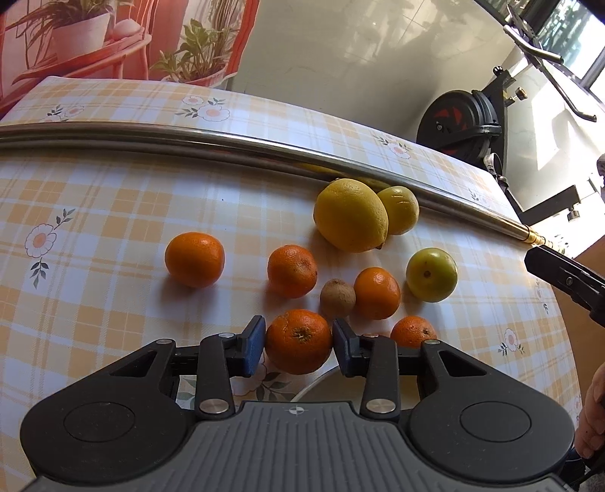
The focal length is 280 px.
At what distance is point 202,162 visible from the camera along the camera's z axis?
0.786 feet

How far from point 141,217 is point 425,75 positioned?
149.6 centimetres

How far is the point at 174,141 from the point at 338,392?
23.3 cm

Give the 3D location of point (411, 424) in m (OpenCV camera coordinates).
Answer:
(0.026, 0.037, 0.051)

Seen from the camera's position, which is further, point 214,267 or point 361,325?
point 361,325

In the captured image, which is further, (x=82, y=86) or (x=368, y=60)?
(x=368, y=60)

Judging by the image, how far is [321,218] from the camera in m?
0.216

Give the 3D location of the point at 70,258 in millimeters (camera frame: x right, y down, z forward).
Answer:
(-161, 1, 154)

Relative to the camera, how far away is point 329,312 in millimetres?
192

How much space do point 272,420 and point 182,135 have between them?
0.772ft

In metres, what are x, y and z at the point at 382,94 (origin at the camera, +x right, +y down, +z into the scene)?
(0.433, -0.822, 1.222)

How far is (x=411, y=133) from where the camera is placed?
1421mm

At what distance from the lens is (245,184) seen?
24.3cm

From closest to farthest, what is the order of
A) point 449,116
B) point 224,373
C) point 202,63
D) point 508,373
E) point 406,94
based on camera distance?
1. point 224,373
2. point 508,373
3. point 202,63
4. point 449,116
5. point 406,94

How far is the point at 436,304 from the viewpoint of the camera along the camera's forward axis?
0.802 feet

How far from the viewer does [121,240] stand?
0.580 feet

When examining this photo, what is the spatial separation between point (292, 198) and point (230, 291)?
10.8 centimetres

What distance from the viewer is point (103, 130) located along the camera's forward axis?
0.633ft

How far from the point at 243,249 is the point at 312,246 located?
0.188 ft

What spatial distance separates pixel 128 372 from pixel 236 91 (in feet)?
4.414

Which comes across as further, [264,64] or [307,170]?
[264,64]

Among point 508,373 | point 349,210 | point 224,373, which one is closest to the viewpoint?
point 224,373

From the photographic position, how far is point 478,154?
35.45 inches
